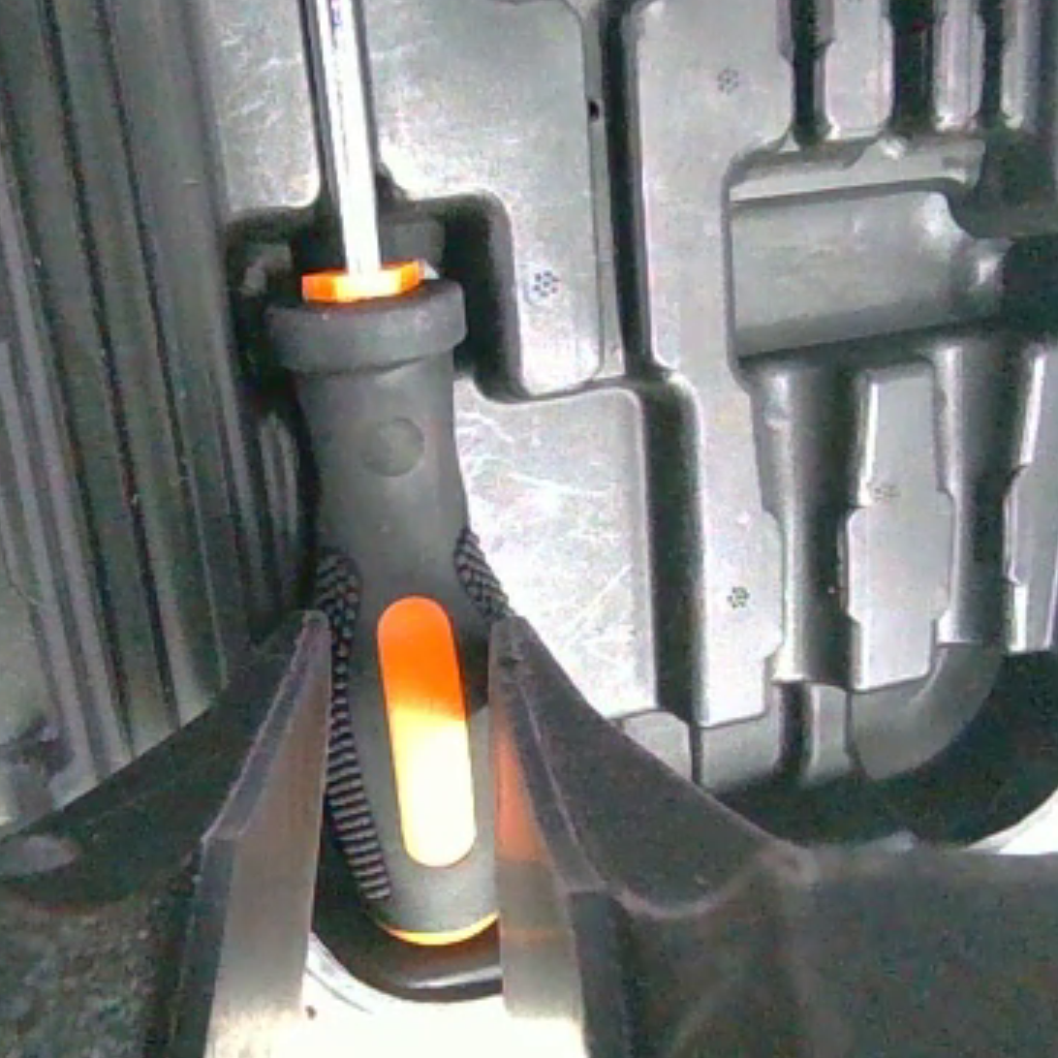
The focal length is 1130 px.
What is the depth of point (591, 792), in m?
0.089
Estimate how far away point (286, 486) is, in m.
0.146
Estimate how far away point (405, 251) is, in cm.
14.5
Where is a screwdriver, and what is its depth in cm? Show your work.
Location: (408, 591)
Endpoints: (293, 376), (452, 357)
Size in the image = sqrt((452 - 293)**2 + (376 - 357)**2) = 160 px
Real size ~ 2.0 cm
Depth = focal length * real size / size in the image = 1130 * 2.0 / 160 = 14.1 cm
